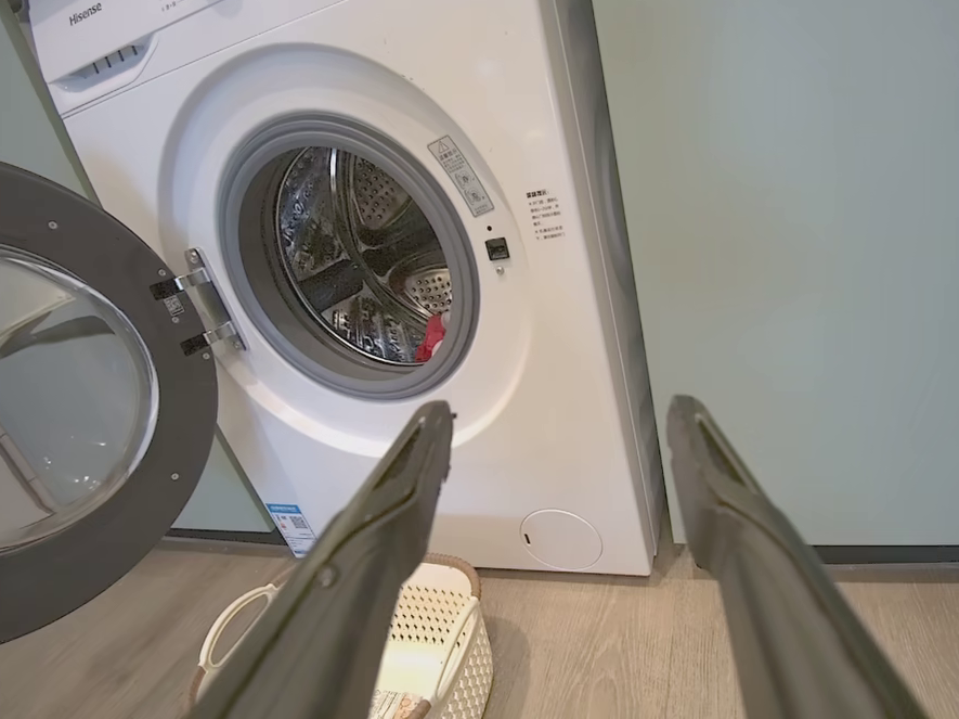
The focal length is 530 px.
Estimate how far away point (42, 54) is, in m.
0.560
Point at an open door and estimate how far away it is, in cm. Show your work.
Location: (15, 406)
Opposite edges: (40, 176), (40, 627)
Apparent span = 627 - 176 = 451 px
Real span: about 45.1 cm
Depth = focal length * real span / apparent span = 530 * 45.1 / 451 = 53.0 cm
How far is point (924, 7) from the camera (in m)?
0.383
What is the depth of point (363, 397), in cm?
70.0
